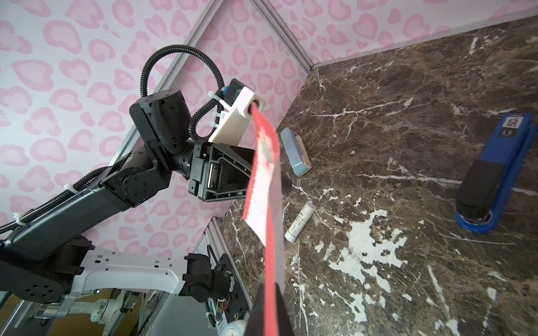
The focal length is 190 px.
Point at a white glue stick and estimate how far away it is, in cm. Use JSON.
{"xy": [309, 208], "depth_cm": 43.2}
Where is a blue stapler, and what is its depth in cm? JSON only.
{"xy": [482, 195], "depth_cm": 21.3}
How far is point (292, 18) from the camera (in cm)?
66.2
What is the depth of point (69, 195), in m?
0.282
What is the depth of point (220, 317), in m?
0.507
